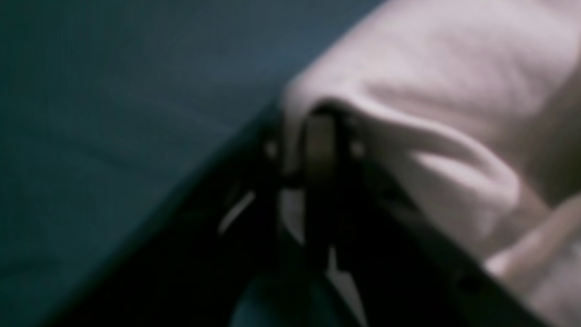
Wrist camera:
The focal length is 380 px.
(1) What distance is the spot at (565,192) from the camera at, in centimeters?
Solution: 14.3 cm
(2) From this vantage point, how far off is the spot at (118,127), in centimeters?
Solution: 12.6 cm
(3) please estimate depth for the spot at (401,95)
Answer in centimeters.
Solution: 12.7 cm
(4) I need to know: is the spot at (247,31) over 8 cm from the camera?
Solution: Yep
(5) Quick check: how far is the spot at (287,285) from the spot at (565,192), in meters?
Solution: 0.115 m
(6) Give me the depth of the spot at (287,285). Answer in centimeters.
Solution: 13.4 cm
